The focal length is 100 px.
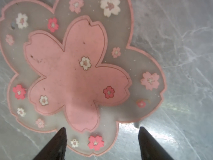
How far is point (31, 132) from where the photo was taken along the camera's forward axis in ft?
0.395

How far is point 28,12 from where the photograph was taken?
0.082 meters

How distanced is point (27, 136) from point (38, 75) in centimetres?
7.5

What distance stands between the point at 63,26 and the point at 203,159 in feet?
0.563

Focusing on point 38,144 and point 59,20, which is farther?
point 38,144

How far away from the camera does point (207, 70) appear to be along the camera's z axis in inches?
3.35

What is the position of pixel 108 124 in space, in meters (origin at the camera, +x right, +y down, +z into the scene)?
(0.001, 0.041, 0.107)

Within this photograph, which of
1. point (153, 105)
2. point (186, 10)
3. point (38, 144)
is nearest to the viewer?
point (186, 10)

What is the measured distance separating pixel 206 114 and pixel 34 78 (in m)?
0.158

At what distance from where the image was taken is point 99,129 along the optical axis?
10.9 cm

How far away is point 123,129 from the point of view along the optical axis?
107 mm

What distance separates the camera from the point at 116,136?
0.361 ft

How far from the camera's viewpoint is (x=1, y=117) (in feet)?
0.389

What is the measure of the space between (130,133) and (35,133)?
105mm

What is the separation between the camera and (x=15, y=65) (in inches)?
3.83

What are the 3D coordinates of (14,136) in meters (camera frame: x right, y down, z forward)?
(-0.110, 0.063, 0.125)

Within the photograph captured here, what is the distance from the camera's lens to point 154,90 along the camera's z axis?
0.093 meters

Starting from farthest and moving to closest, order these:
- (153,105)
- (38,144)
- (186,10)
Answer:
(38,144)
(153,105)
(186,10)

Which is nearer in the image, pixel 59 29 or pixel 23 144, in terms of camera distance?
pixel 59 29

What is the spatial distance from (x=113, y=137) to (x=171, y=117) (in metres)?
0.058

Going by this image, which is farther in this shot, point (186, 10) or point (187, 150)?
point (187, 150)

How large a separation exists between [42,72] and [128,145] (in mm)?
109

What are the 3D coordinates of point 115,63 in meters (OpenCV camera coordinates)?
(0.008, -0.013, 0.088)
